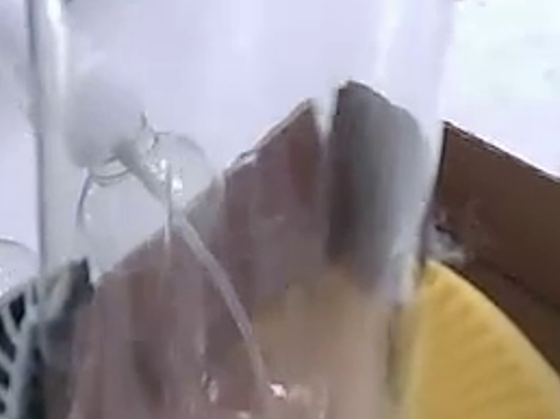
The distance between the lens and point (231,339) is 0.10 metres.
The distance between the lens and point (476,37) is 0.39 metres.
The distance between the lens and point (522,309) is 0.28 metres.
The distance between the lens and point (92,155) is 0.10 metres.
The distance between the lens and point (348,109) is 0.10 metres.
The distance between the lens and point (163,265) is 0.10 metres.
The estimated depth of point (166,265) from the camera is 0.10 metres.
